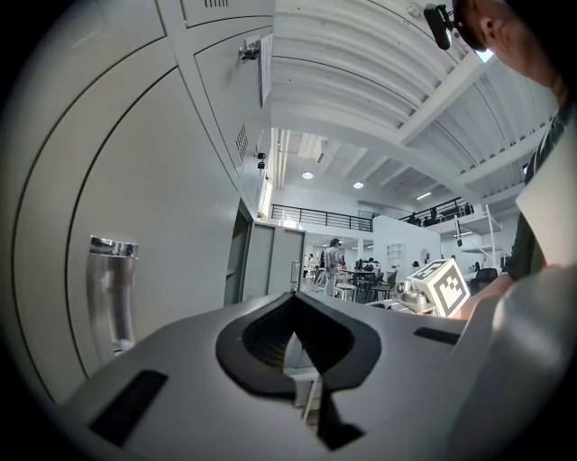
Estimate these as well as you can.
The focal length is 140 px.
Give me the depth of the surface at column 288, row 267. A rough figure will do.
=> 61 cm.
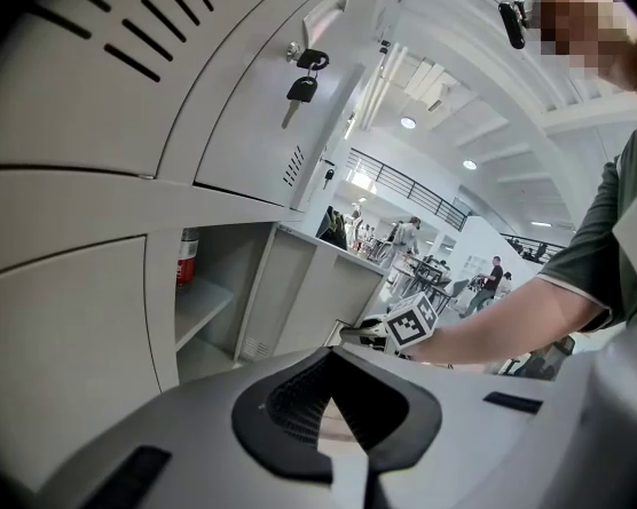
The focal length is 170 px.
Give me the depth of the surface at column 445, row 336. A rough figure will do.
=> 25 cm.
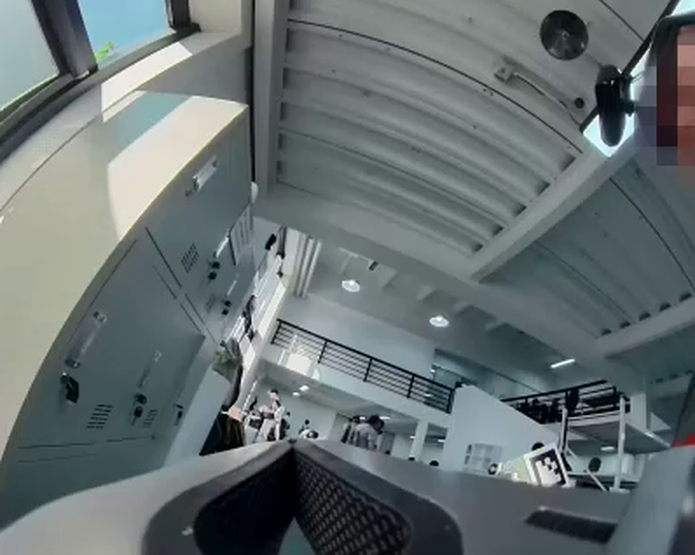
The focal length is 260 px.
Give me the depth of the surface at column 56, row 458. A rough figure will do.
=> 23 cm.
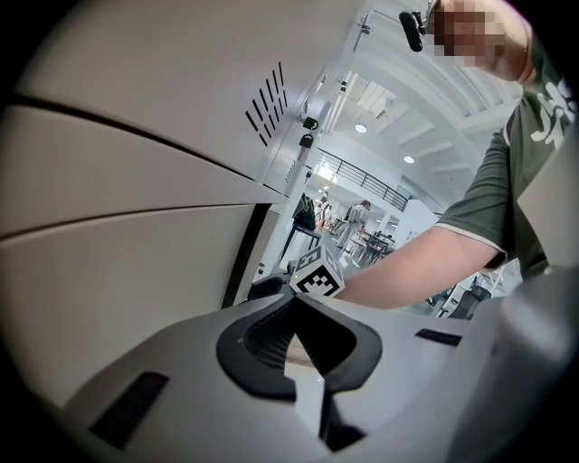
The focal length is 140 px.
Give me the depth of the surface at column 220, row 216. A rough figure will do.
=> 12 cm.
